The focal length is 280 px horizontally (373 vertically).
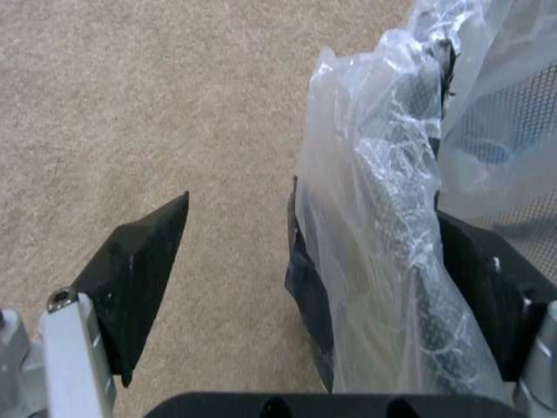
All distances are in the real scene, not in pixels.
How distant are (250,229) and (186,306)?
0.096 meters

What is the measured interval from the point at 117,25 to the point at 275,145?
0.252 metres

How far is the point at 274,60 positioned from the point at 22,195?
32.9cm

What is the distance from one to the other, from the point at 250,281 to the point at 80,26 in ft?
1.130

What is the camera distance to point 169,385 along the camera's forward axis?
28.8cm

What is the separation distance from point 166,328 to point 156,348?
0.017 metres

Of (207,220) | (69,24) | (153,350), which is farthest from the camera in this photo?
(69,24)

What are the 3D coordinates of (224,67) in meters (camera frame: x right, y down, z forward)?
(-0.076, -0.148, 0.385)

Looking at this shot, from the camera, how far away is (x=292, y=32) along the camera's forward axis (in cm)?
41.2

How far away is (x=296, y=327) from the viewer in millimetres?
315

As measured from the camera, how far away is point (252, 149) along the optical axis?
0.360m

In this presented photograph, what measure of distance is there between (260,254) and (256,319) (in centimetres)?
5.5

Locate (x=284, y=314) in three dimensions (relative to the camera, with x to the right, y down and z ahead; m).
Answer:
(0.004, 0.087, 0.317)

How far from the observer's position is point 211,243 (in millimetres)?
327

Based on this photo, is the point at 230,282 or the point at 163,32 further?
the point at 163,32

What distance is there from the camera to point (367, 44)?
42.3cm

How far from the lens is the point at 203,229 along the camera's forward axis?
0.329 m

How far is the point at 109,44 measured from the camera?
37.3 centimetres

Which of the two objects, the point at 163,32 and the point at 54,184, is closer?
the point at 54,184

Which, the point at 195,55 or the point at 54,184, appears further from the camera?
the point at 195,55

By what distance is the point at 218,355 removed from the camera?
0.300m

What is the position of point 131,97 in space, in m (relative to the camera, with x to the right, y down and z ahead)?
(-0.191, -0.109, 0.359)

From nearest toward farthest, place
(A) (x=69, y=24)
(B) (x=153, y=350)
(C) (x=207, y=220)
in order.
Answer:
(B) (x=153, y=350) → (C) (x=207, y=220) → (A) (x=69, y=24)
